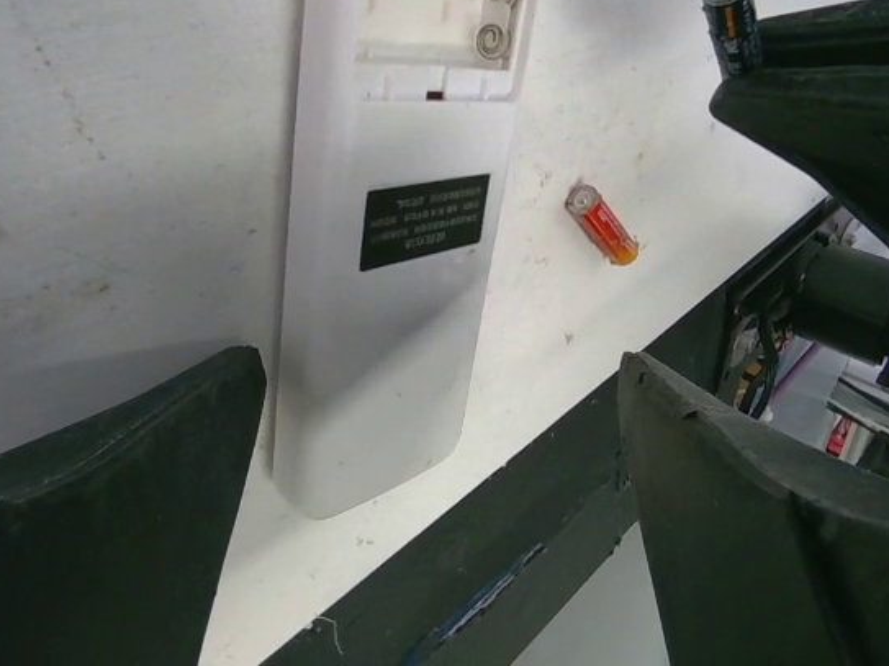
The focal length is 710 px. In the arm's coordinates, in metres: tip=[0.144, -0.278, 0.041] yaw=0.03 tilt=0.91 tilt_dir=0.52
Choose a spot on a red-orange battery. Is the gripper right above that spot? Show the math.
Red-orange battery: at (590, 208)
Where the gripper would land: (391, 337)
Gap right in the image ~ 0.095 m
Gap up in the image ~ -0.002 m
Image right, in the arm's axes = (cos(yaw), sin(yaw)) = (cos(0.03), sin(0.03)) = (1.000, 0.030)
Image up, in the arm's axes = (-sin(yaw), cos(yaw)) = (-0.030, 1.000)
Move = gap right * image right + gap up * image up = 0.095 * (1.000, 0.030) + (-0.002) * (-0.030, 1.000) = (0.095, 0.001) m
New position = tip + move = (0.144, -0.278) + (0.095, 0.001) = (0.239, -0.277) m
Length of the move = sqrt(0.095**2 + 0.001**2) = 0.095 m
Lined up (within 0.02 m)? 0.095 >= 0.02, so no
